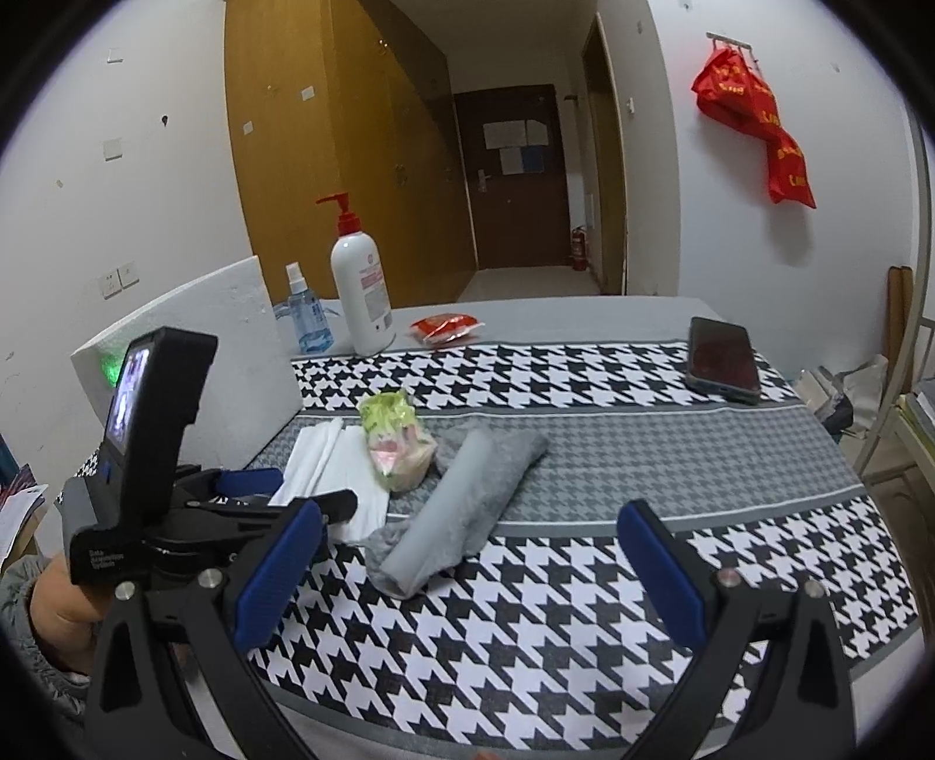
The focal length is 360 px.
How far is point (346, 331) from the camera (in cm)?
51.3
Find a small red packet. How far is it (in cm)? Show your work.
Location: (439, 328)
Edges: (417, 336), (474, 317)
Apparent size = sqrt((474 - 417)^2 + (336 - 317)^2) = 60 px
Actual size ≈ 7.1 cm
Depth = focal length * actual size / apparent size = 360 * 7.1 / 60 = 42.6 cm
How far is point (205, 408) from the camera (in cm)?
22.6
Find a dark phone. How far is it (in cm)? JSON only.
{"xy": [722, 365], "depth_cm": 27.7}
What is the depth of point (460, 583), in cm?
16.9
